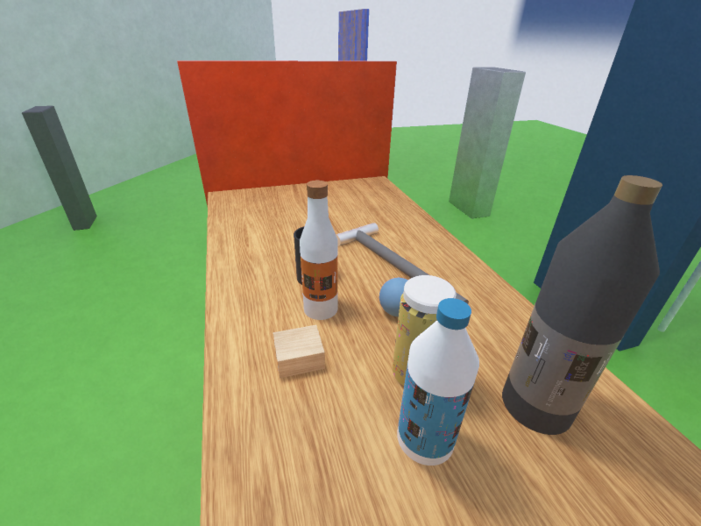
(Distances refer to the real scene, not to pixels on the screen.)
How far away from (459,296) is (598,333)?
0.287 metres

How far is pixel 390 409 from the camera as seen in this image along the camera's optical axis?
0.476 meters

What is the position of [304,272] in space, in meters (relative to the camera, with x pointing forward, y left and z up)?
(0.579, 0.073, -0.015)

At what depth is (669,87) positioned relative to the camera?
1.231 meters

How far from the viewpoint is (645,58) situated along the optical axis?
1287mm

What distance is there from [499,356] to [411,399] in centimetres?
24.5

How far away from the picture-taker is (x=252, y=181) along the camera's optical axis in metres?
1.113

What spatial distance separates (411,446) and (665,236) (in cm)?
142.8

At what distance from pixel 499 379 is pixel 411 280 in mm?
209

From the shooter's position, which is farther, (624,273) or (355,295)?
(355,295)

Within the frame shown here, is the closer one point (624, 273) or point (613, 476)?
point (624, 273)

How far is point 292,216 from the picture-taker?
3.139 ft

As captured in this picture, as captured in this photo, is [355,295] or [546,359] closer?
[546,359]

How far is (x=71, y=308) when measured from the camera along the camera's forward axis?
1.710 meters

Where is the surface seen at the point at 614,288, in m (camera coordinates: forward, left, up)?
(0.331, -0.241, -0.024)

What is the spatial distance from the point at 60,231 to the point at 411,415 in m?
2.763

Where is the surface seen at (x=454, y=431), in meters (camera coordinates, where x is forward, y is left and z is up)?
(0.389, -0.111, -0.181)

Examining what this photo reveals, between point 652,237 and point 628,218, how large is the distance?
30 millimetres

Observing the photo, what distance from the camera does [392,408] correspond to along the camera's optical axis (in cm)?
47.7

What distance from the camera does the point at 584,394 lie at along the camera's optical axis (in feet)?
1.352

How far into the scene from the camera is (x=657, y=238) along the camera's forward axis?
1.336 m

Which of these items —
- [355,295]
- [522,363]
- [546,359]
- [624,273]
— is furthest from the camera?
[355,295]

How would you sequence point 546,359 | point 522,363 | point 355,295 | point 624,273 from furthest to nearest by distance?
point 355,295 → point 522,363 → point 546,359 → point 624,273
